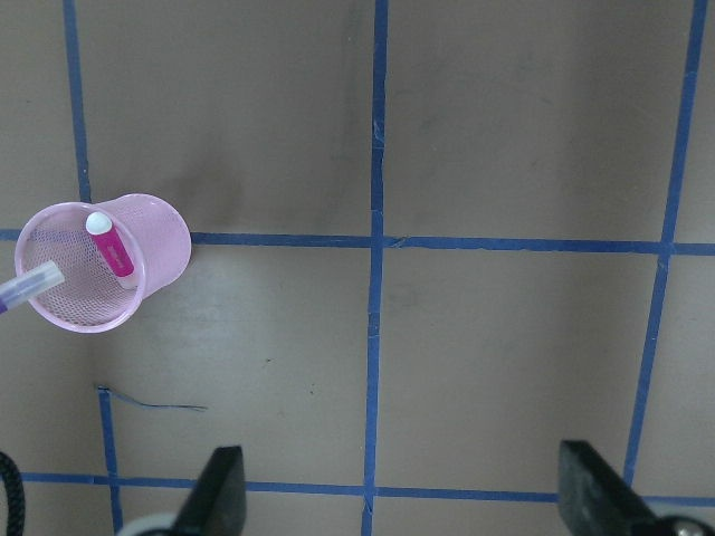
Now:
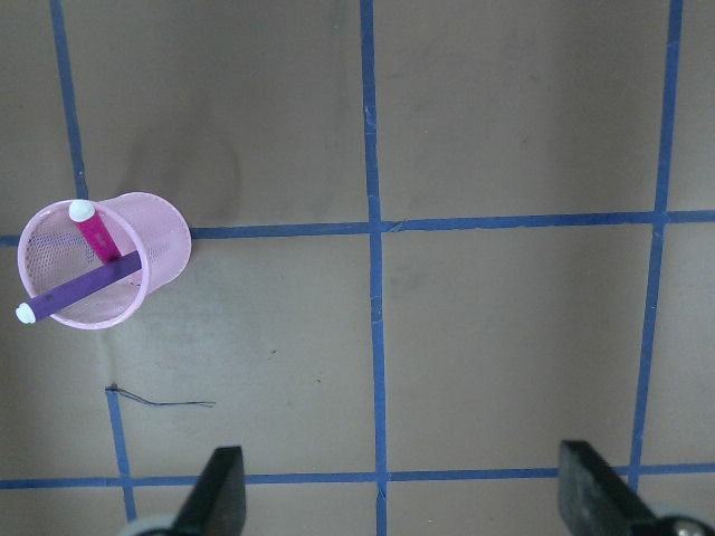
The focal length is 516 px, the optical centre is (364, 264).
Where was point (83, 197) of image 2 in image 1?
[86, 197]
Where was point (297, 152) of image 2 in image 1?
[303, 162]
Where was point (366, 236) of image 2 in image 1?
[368, 250]
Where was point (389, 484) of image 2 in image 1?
[376, 498]
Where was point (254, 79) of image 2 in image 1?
[263, 87]
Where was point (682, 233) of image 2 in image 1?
[687, 266]
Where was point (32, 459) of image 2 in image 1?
[22, 453]
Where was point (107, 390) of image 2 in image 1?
[100, 389]
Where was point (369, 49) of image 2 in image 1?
[381, 63]
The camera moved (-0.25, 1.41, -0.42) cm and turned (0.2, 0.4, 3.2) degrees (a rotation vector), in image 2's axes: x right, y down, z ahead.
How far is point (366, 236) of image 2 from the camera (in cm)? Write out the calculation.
Match in image 1: (368, 250)
Lens distortion: small
Without the rotation = (368, 250) rotated by (-0.2, -0.4, -3.2) degrees = (364, 252)
Parallax in y = 252 − 236 = 16 px
Pixels from centre = 252 − 264 = -12 px
Depth = (focal length × move down − pixels from centre × move ahead) / parallax = (516 × 1.41 − (-12) × (-0.42)) / 16 = (727.56 − 5.04) / 16 = 722.52 / 16 = 45.2 cm
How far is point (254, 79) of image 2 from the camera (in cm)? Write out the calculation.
Match in image 1: (263, 87)
Lens distortion: small
Without the rotation = (263, 87) rotated by (-0.2, -0.4, -3.2) degrees = (250, 95)
Parallax in y = 95 − 79 = 16 px
Pixels from centre = 95 − 264 = -169 px
Depth = (focal length × move down − pixels from centre × move ahead) / parallax = (516 × 1.41 − (-169) × (-0.42)) / 16 = (727.56 − 70.98) / 16 = 656.58 / 16 = 41.0 cm
